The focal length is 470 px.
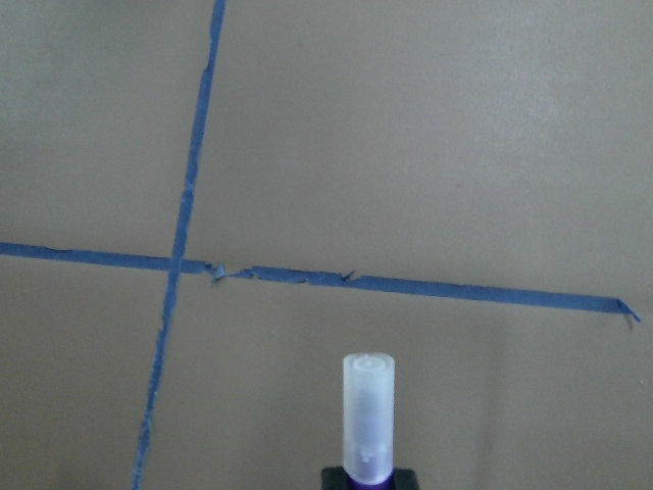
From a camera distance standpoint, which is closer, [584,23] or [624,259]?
[624,259]

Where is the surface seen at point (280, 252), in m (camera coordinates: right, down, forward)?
(-0.037, 0.007, 0.362)

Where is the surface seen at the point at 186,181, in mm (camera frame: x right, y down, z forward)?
(-117, -52, 391)

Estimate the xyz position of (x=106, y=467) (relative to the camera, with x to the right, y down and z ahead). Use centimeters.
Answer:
(-15.9, 16.1, 33.9)

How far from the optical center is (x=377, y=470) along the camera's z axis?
0.498ft

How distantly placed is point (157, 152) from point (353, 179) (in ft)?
0.559

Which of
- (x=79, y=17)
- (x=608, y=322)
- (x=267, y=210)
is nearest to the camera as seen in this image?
(x=608, y=322)

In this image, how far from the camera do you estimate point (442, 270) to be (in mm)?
341

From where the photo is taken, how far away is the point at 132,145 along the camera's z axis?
0.407m

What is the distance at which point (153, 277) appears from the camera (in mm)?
372

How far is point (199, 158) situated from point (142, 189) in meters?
0.054

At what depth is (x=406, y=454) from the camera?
312 millimetres

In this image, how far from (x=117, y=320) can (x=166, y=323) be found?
4.1cm

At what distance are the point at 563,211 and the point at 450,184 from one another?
0.268 feet

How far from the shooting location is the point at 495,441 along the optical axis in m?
0.306

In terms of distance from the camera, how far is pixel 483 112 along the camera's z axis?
368 mm

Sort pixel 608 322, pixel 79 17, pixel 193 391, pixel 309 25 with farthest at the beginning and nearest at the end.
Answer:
pixel 79 17 → pixel 309 25 → pixel 193 391 → pixel 608 322

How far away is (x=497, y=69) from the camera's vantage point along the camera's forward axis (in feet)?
1.233

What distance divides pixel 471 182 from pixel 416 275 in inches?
3.25

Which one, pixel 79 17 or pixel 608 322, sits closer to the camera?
pixel 608 322

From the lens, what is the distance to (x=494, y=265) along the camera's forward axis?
33.6 centimetres

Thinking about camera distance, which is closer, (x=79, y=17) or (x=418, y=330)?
(x=418, y=330)

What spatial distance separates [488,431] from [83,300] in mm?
317
